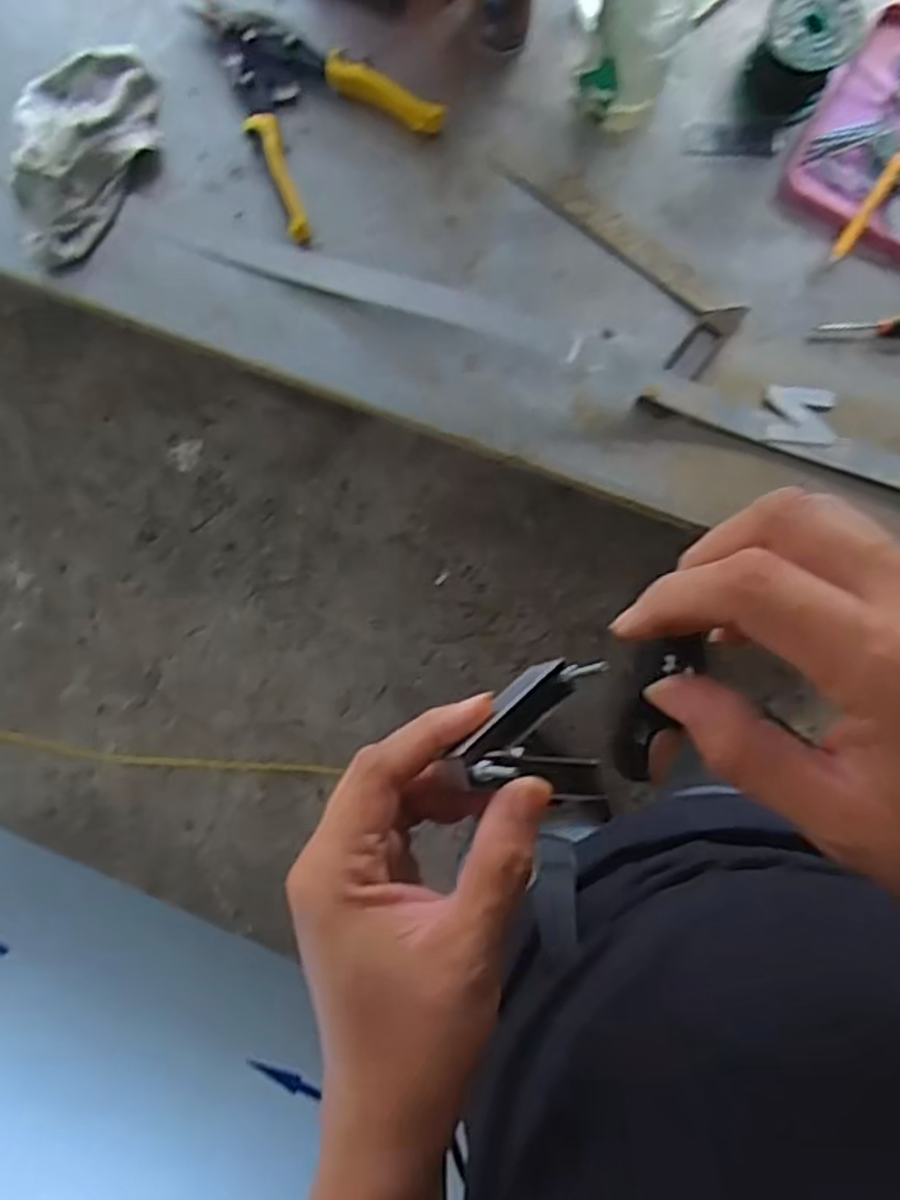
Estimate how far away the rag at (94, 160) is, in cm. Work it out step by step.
Opposite edges: (89, 48), (82, 264)
Physical size ≈ 17.7 cm
Apparent size = √((89 - 82)² + (264 - 48)²) = 216 px
Focal length ≈ 820 px
Distance = focal length · physical size / apparent size = 820 · 17.7 / 216 = 67.2 cm
